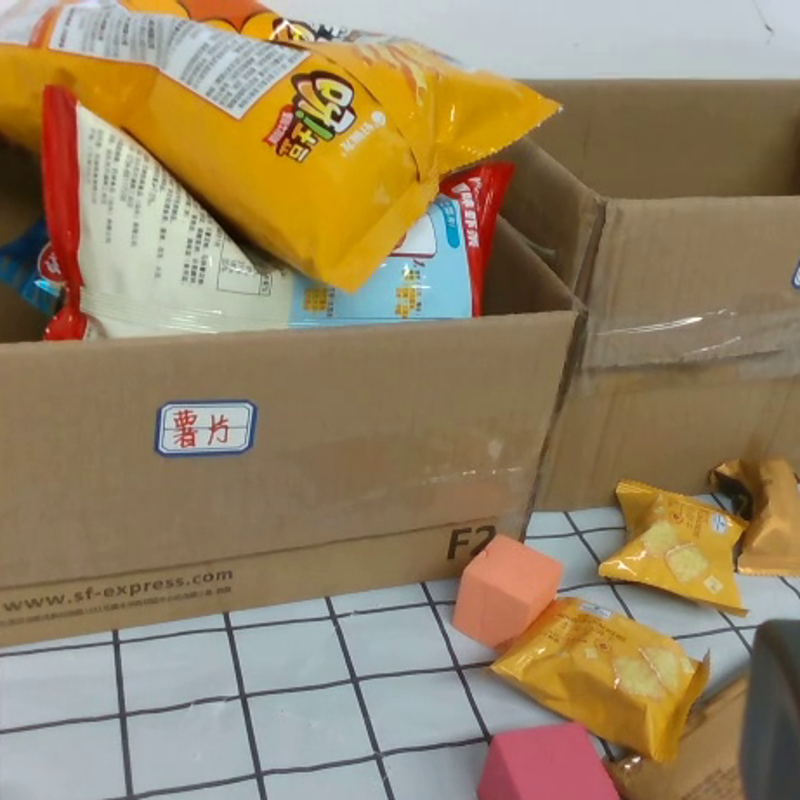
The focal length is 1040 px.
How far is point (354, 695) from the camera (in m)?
0.464
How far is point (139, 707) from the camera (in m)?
0.444
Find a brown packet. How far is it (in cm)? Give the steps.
Pixel: (783, 538)
Opposite edges: (756, 464), (790, 575)
Apparent size = sqrt((790 - 756)^2 + (575 - 464)^2) = 116 px
Physical size ≈ 6.5 cm
Distance from the camera = focal length * physical size / apparent size = 1040 * 6.5 / 116 = 58.3 cm
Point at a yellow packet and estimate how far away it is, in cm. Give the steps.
Pixel: (587, 660)
Opposite edges: (523, 633), (687, 712)
Apparent size = sqrt((687 - 523)^2 + (712 - 633)^2) = 182 px
Physical size ≈ 8.0 cm
Distance from the camera = focal length * physical size / apparent size = 1040 * 8.0 / 182 = 45.7 cm
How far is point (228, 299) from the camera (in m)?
0.409
